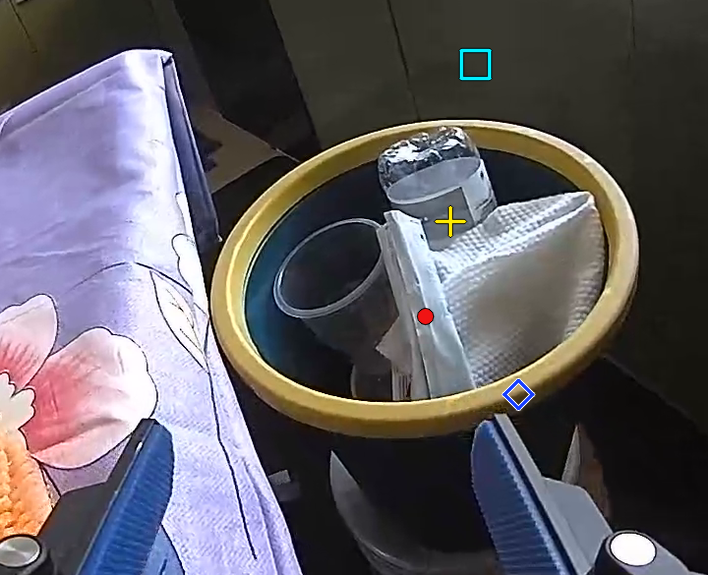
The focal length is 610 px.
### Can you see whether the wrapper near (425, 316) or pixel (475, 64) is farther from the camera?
Pixel (475, 64) is further away.

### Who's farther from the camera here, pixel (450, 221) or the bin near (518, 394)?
Pixel (450, 221) is further.

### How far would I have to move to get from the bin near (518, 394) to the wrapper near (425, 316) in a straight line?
Looks like 8.4 cm.

